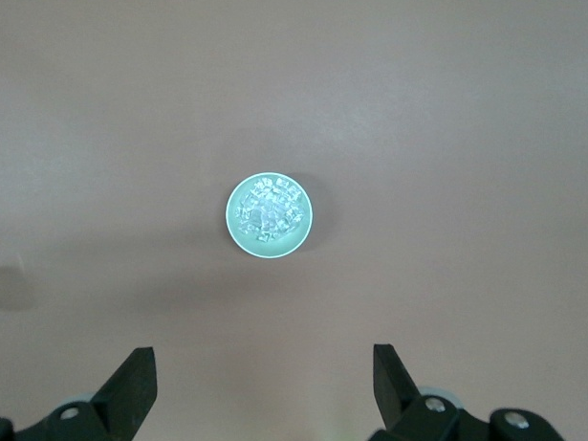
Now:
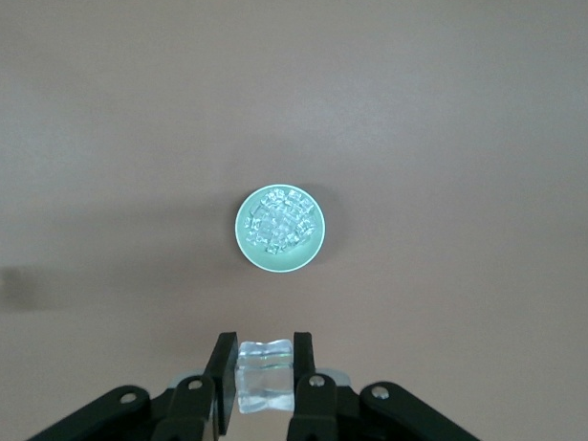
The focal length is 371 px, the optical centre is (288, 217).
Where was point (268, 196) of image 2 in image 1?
[256, 185]
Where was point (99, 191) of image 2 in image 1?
[96, 189]
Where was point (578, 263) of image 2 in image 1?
[563, 239]
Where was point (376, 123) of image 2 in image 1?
[357, 112]
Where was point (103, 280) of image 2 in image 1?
[102, 275]
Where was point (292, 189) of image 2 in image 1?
[279, 177]
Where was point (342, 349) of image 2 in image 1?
[337, 334]
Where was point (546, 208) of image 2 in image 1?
[527, 186]
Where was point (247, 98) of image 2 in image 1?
[233, 93]
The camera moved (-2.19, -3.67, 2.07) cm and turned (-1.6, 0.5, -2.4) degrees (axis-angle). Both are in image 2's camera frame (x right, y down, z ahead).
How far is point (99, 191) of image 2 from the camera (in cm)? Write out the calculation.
Same point in image 1: (96, 189)
Lens distortion: small
With the camera's turn undone = (96, 189) rotated by (1.6, -0.5, 2.4) degrees = (93, 170)
Disparity in y = 170 − 191 = -21 px
Pixels from centre = 170 − 217 = -47 px
Depth = (focal length × move down − pixels from centre × move ahead) ÷ disparity = (371 × (-3.67) − (-47) × 2.07) ÷ (-21) = (-1361.57 − (-97.29)) ÷ (-21) = -1264.28 ÷ (-21) = 60.2 cm
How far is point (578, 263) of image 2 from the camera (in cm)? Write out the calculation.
Same point in image 1: (563, 239)
Lens distortion: small
With the camera's turn undone = (563, 239) rotated by (1.6, -0.5, 2.4) degrees = (557, 240)
Disparity in y = 240 − 263 = -23 px
Pixels from centre = 240 − 217 = 23 px
Depth = (focal length × move down − pixels from centre × move ahead) ÷ disparity = (371 × (-3.67) − 23 × 2.07) ÷ (-23) = (-1361.57 − 47.61) ÷ (-23) = -1409.18 ÷ (-23) = 61.3 cm
